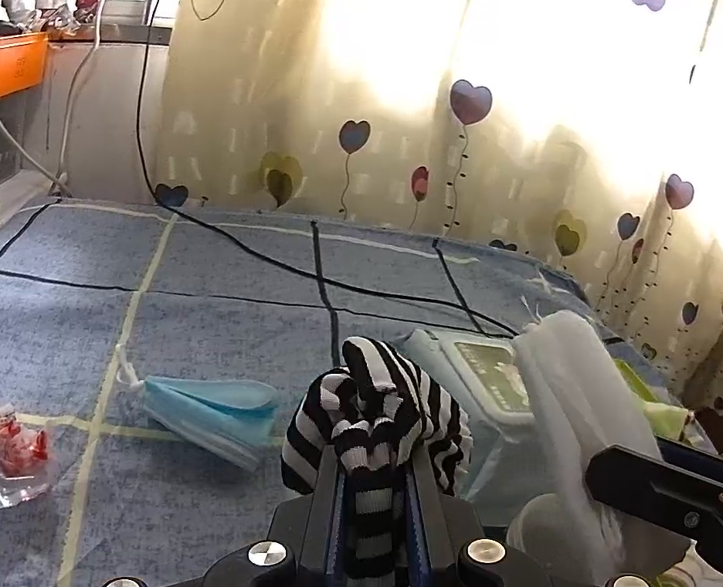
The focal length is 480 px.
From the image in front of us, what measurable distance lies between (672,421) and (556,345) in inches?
11.24

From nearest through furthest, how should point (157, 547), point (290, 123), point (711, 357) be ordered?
1. point (157, 547)
2. point (290, 123)
3. point (711, 357)

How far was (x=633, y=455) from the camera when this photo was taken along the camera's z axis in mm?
121

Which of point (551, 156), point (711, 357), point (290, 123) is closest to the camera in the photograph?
point (290, 123)

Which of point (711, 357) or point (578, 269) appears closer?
point (578, 269)

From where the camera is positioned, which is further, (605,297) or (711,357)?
(711,357)

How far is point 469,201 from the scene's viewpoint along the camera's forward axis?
2.286 ft

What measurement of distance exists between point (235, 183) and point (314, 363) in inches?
12.69

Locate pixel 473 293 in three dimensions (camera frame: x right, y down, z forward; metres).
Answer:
(0.134, -0.001, 0.563)

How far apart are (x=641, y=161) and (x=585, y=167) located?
0.345 ft

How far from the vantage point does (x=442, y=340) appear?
1.105ft

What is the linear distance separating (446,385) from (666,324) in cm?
75.9

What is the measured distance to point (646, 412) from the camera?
1.161 ft

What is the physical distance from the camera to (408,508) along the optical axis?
9.4 centimetres

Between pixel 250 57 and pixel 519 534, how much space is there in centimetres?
52.0

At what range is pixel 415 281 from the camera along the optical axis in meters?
0.547

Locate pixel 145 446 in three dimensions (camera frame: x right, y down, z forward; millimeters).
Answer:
(-131, 90, 255)

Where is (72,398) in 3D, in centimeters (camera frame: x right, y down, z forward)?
(-18.9, 6.4, 26.2)

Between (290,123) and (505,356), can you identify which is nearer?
(505,356)

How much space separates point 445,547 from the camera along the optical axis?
7.6 cm

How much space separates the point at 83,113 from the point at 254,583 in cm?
70.9

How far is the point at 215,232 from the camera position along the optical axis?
1.673 ft

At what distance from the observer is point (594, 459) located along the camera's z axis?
0.130 meters
